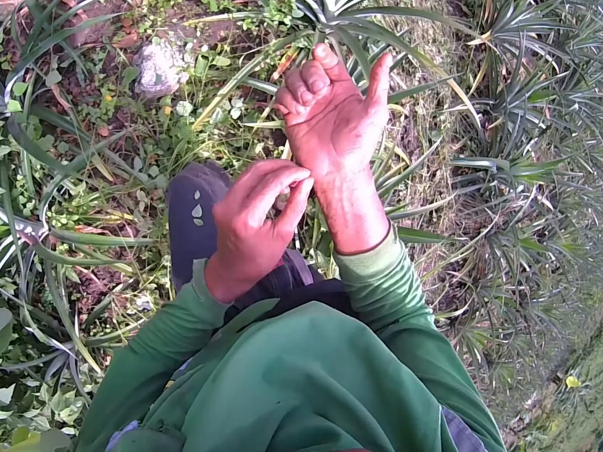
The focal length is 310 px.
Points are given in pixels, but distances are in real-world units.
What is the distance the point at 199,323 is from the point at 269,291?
31.4cm

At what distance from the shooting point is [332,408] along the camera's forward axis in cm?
21.2

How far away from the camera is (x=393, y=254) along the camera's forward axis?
1.125ft

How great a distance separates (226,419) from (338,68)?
0.334m

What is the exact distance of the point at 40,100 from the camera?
715mm

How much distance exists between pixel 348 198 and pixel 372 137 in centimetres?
6.7

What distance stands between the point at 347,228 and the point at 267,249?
93 millimetres

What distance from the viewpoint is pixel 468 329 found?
1.885 meters

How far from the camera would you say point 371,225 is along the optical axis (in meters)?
0.325

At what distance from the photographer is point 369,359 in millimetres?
234

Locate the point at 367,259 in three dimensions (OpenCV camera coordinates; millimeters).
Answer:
(75, 38, 340)

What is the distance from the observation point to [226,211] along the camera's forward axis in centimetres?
27.0

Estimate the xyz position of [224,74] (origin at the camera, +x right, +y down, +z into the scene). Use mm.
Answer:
(-257, -531, 954)

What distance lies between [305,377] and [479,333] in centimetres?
236.7

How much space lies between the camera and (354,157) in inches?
11.14

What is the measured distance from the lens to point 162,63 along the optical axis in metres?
0.797

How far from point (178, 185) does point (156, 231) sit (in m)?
0.260

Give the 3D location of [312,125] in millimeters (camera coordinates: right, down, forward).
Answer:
(14, -103, 304)
